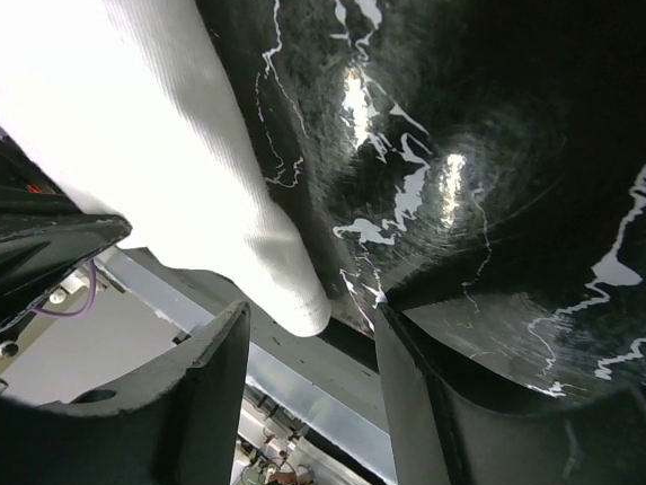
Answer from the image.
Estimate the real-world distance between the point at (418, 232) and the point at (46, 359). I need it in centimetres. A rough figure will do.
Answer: 236 cm
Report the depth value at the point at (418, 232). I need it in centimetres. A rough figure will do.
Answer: 10 cm
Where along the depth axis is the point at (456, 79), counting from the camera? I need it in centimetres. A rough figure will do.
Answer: 7 cm
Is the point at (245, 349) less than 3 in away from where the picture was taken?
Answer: nope
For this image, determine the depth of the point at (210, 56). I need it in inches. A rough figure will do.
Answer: 4 in
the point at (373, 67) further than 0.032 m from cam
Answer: yep
